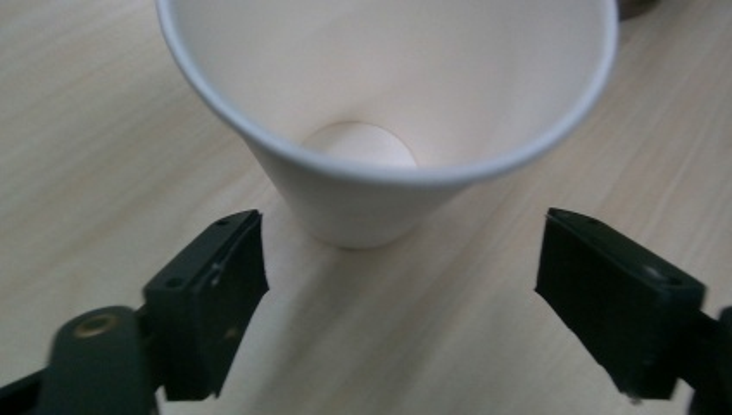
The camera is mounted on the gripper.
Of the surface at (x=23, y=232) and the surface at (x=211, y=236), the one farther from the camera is the surface at (x=23, y=232).
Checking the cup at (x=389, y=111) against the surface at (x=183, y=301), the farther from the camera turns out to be the cup at (x=389, y=111).
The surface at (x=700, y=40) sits 0.23 m from the camera.
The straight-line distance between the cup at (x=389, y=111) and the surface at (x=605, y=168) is 0.12 m.
